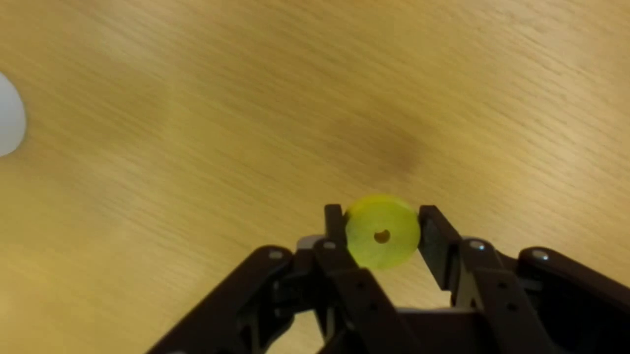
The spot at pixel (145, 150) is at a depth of 22.3 centimeters.
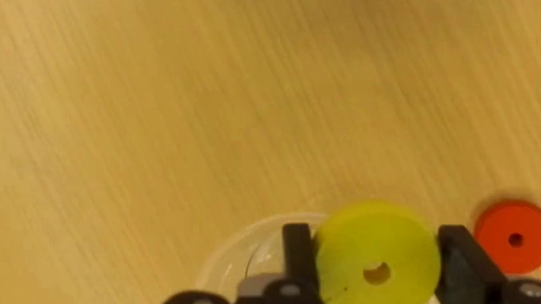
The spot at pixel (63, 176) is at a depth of 35.7 centimeters.
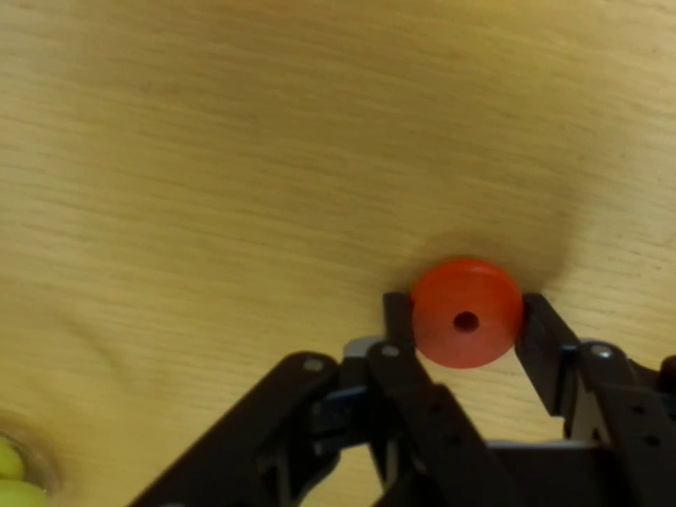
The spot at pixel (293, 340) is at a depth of 18.4 centimeters.
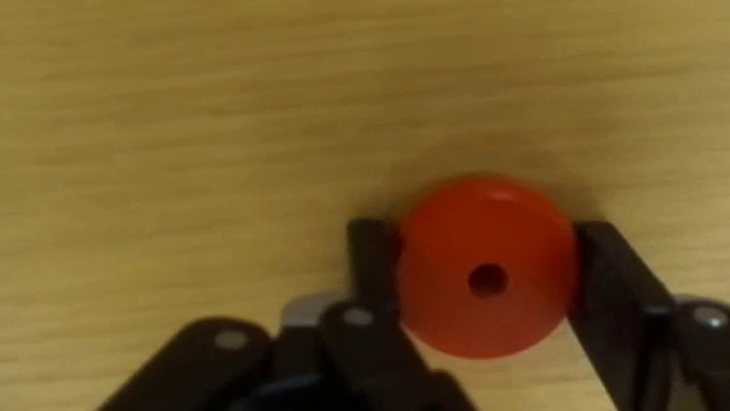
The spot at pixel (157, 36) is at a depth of 15.3 centimeters.
